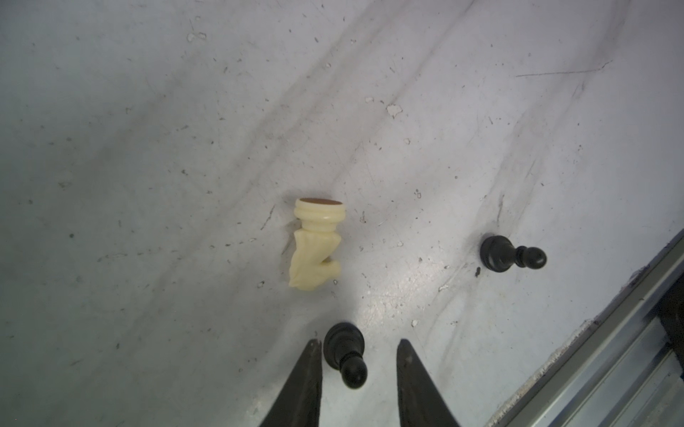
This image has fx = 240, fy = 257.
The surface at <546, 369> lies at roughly 15.8cm from the camera.
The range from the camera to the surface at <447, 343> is 13.9cm.
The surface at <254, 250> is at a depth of 11.5cm.
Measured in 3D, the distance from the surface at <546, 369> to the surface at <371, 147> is 17.7cm.
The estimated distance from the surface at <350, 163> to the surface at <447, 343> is 11.2cm.
